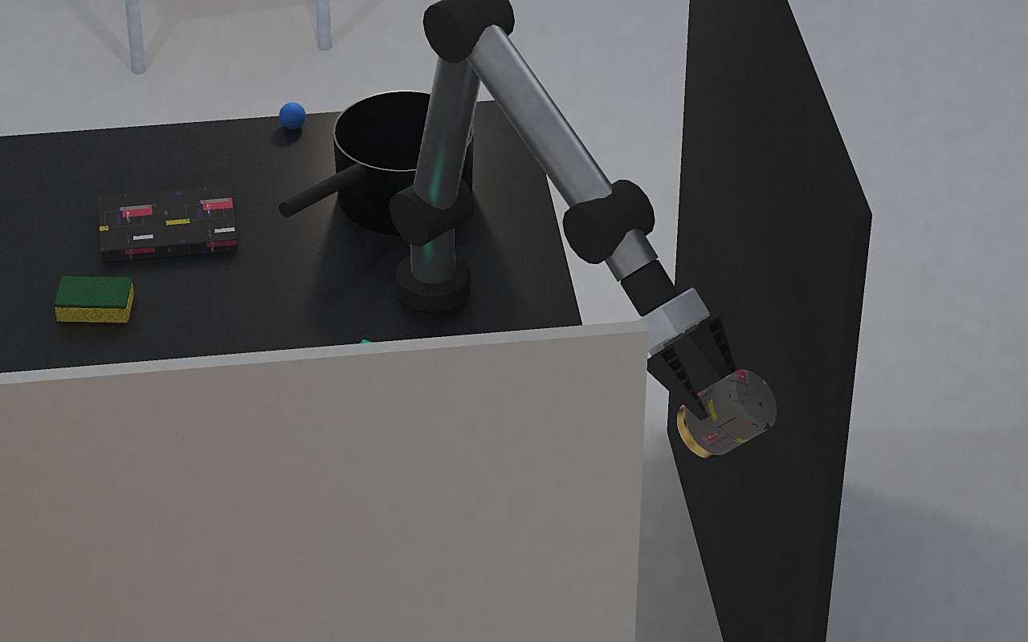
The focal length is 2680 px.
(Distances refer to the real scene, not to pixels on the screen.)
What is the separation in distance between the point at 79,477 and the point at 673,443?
1.543 m

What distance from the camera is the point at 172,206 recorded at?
381.2cm

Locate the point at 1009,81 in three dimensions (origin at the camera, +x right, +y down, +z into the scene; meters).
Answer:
(0.996, -0.481, 5.373)

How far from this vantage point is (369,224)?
379.5cm

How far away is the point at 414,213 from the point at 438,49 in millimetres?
292

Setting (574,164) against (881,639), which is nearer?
(574,164)

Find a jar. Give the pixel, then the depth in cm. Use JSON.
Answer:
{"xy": [728, 414], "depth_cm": 326.1}

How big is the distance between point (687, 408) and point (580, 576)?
10.12 inches

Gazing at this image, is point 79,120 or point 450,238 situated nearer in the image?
point 450,238

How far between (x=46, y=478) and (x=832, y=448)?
953mm

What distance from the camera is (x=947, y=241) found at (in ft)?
16.279

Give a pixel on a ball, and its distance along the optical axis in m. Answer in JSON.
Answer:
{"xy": [292, 115], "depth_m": 3.967}

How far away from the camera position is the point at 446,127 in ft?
11.325

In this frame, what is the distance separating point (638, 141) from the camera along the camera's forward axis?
5.206 meters

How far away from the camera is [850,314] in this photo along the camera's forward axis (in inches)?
124.27

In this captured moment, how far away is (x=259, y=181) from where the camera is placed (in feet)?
12.766

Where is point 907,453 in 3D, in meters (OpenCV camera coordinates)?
(0.662, 0.222, 4.505)

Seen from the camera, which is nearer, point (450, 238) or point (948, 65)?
point (450, 238)

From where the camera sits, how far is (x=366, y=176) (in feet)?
12.266
